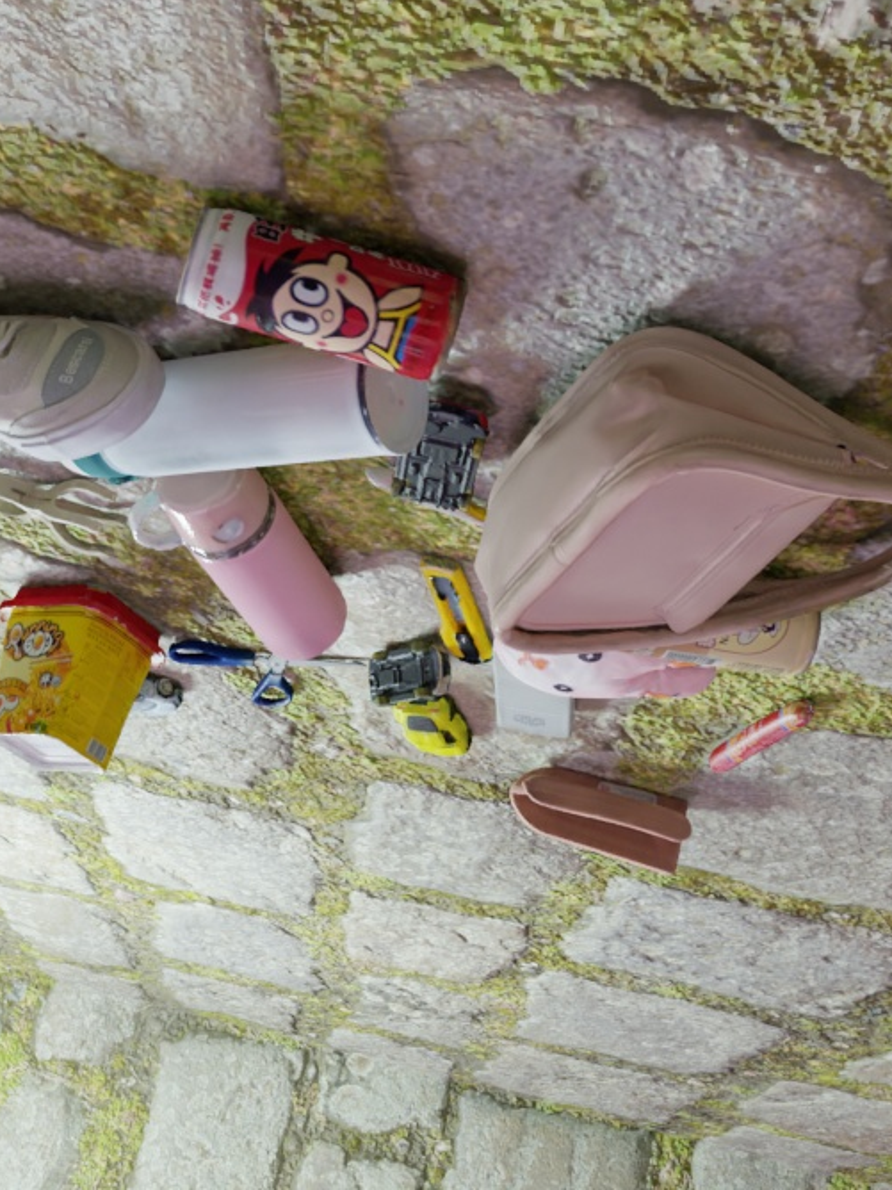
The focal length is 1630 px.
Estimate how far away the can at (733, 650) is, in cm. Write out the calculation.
Edge pixels: (663, 657), (820, 617)
Physical size across the line of sight ≈ 9.7 cm
Apparent size = sqrt((820 - 663)^2 + (657 - 617)^2) = 162 px
Distance from the camera = focal length * physical size / apparent size = 1630 * 9.7 / 162 = 97.6 cm
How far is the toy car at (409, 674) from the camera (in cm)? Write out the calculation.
Edge pixels: (367, 668), (450, 668)
Physical size across the line of sight ≈ 6.1 cm
Apparent size = 450 - 367 = 83 px
Distance from the camera = focal length * physical size / apparent size = 1630 * 6.1 / 83 = 119.8 cm
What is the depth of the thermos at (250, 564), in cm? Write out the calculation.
Edge pixels: (153, 480), (339, 635)
Physical size across the line of sight ≈ 15.7 cm
Apparent size = sqrt((339 - 153)^2 + (635 - 480)^2) = 242 px
Distance from the camera = focal length * physical size / apparent size = 1630 * 15.7 / 242 = 105.7 cm
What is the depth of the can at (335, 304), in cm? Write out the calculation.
Edge pixels: (188, 252), (455, 329)
Physical size across the line of sight ≈ 13.4 cm
Apparent size = sqrt((455 - 188)^2 + (329 - 252)^2) = 278 px
Distance from the camera = focal length * physical size / apparent size = 1630 * 13.4 / 278 = 78.6 cm
